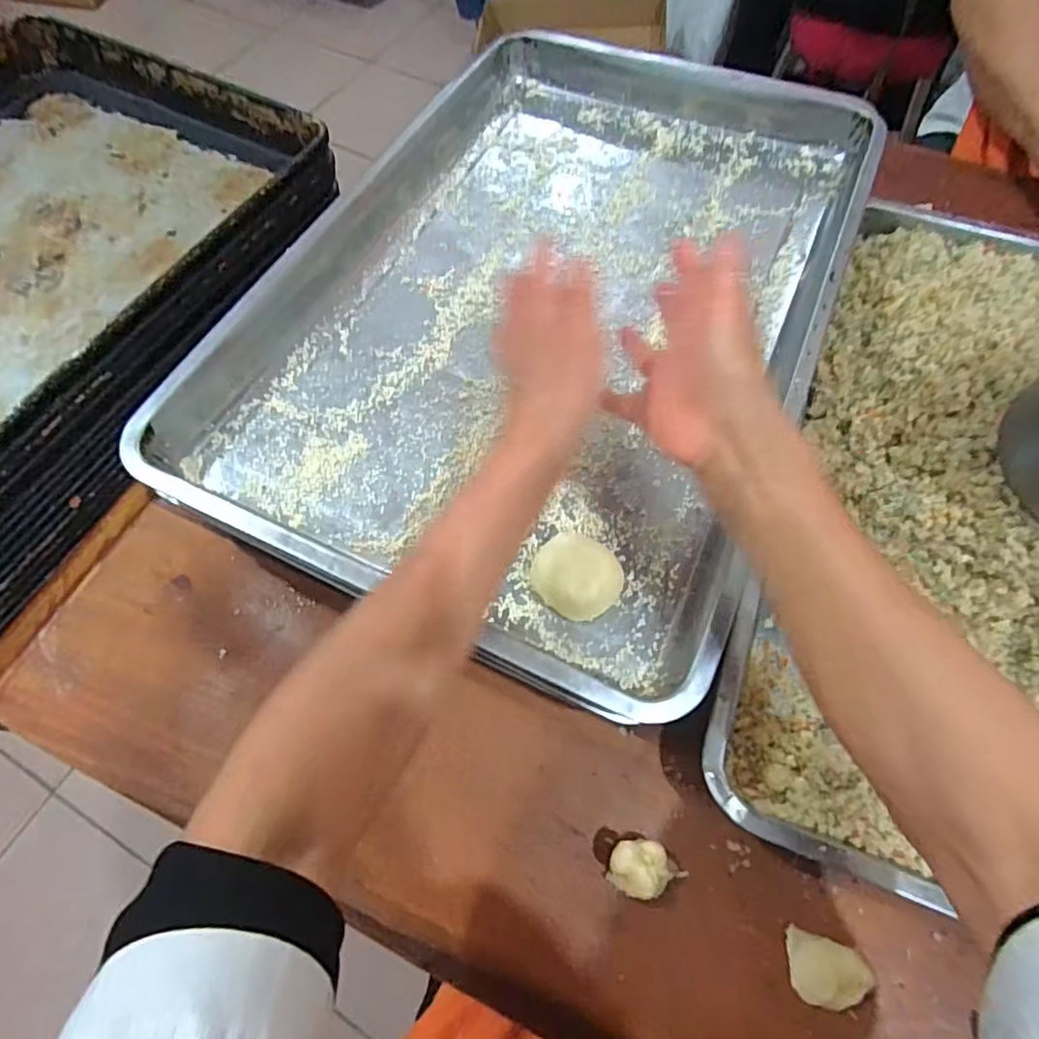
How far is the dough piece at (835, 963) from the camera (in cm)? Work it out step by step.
Endpoints: (788, 975), (873, 976)
Actual size ~ 4.8 cm
Size in the image = sqrt((873 - 788)**2 + (976 - 975)**2) = 85 px
Focal length ~ 590 px
Distance from the camera = focal length * actual size / size in the image = 590 * 4.8 / 85 = 33.3 cm
